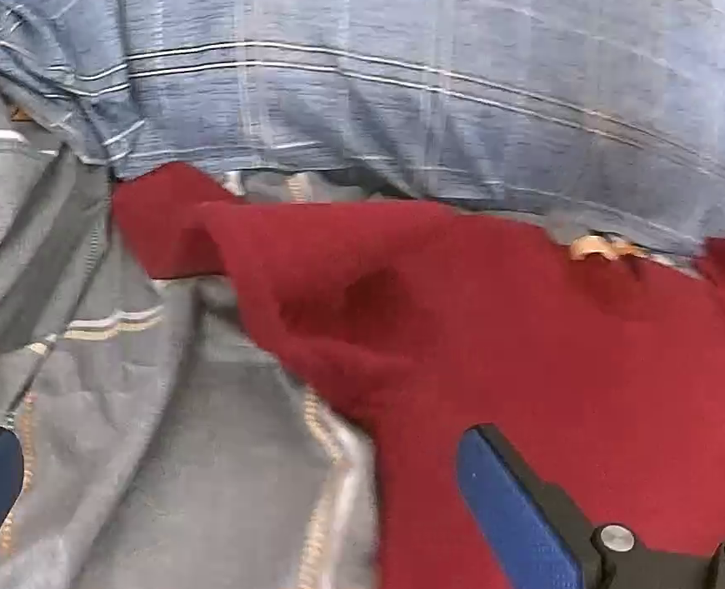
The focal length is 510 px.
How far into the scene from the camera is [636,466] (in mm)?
229

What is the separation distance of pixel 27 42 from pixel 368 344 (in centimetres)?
34.3

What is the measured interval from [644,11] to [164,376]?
18.86 inches

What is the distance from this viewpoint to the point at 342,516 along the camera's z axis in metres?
0.194

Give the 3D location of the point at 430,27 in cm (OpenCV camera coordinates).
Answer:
(6.1, -20.2, 35.8)

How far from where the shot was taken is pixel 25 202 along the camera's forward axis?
0.883 feet

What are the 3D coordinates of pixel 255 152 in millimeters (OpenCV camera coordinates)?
(-79, -108, 373)

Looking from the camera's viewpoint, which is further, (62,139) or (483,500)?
(62,139)

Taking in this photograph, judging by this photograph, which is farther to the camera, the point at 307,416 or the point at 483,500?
the point at 307,416

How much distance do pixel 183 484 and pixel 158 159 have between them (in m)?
0.264

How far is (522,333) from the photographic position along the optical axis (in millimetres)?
278

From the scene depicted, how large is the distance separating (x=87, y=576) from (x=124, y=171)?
299 mm

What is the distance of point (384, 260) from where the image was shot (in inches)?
10.33

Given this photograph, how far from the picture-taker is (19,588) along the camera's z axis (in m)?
0.147

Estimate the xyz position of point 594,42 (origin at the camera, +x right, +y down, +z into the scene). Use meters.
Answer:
(0.209, -0.205, 0.370)

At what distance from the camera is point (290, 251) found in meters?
0.231

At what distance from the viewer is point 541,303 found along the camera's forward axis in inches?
11.82

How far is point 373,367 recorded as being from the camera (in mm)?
243

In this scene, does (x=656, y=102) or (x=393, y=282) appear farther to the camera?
(x=656, y=102)

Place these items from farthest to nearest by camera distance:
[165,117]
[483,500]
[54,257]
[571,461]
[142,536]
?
[165,117]
[54,257]
[571,461]
[142,536]
[483,500]

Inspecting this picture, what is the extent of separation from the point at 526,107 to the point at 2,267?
0.392m

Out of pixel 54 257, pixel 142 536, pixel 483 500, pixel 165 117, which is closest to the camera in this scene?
pixel 483 500

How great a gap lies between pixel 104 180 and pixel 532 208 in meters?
0.350
